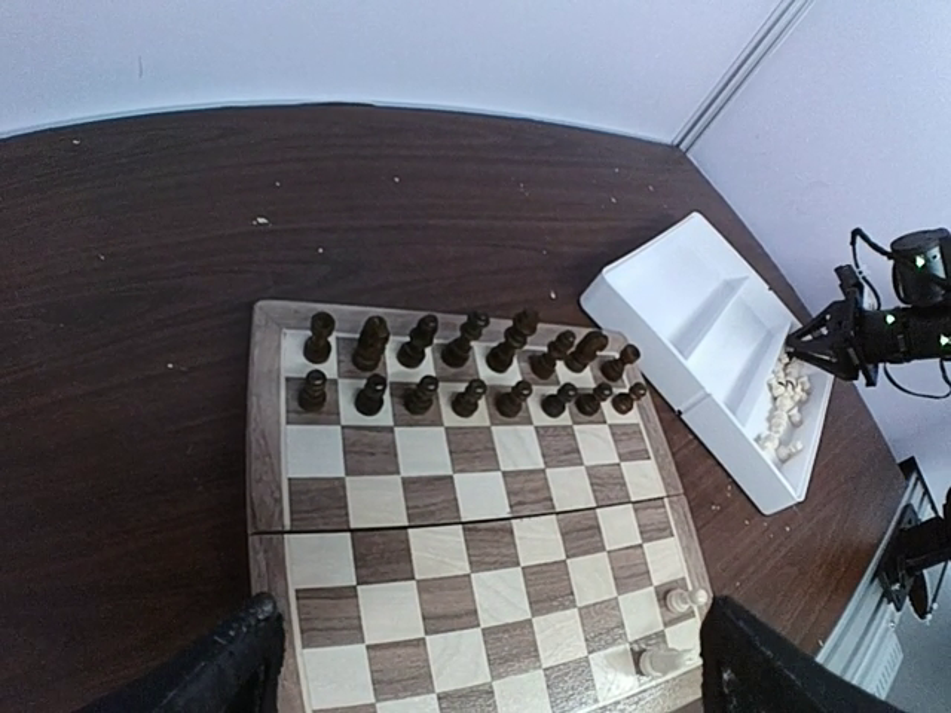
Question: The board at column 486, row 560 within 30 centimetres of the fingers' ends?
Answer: Yes.

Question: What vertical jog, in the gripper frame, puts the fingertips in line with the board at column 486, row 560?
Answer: 11.4 centimetres down.

